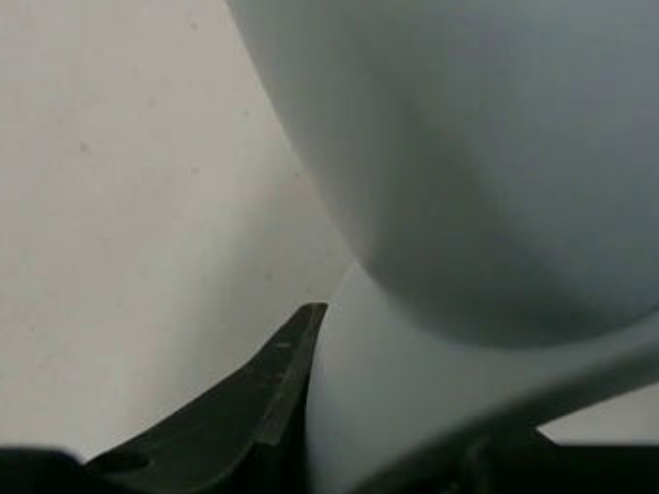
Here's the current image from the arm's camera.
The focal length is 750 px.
Under 0.48 m from the camera, the surface at 320,297? -> yes
The surface at 173,129 and the surface at 121,117: distance? -> approximately 0.021 m
Estimate the distance from the camera to the surface at 121,117. -> approximately 0.302 m
Please tell me the depth of the surface at 154,242 as seen from the camera. -> approximately 0.316 m
What's the camera's distance to the surface at 14,230? -> approximately 0.322 m
For this image, determine the depth of the surface at 98,381. -> approximately 0.338 m
Need the closer of the surface at 658,121 and the surface at 173,129 to the camera. -> the surface at 658,121
